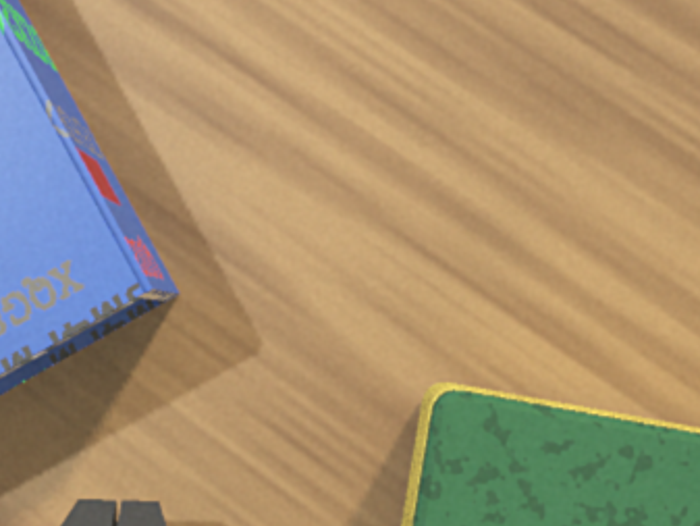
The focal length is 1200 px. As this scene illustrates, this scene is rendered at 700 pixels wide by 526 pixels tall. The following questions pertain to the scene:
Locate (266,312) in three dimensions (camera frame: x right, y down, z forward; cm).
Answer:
(-1.1, 0.7, 16.1)

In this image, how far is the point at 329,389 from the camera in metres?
0.16

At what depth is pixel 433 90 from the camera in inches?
6.41

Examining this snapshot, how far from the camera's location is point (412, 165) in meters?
0.16

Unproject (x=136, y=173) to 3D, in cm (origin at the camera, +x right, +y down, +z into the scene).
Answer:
(-2.9, -1.2, 16.2)

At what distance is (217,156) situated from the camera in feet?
0.53

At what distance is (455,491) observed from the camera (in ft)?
0.45

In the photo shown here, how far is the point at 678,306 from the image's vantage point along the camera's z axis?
0.16 meters

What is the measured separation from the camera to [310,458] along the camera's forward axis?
0.526 ft

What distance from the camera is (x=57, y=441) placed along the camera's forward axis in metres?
0.16

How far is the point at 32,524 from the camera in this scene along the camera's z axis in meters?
0.16
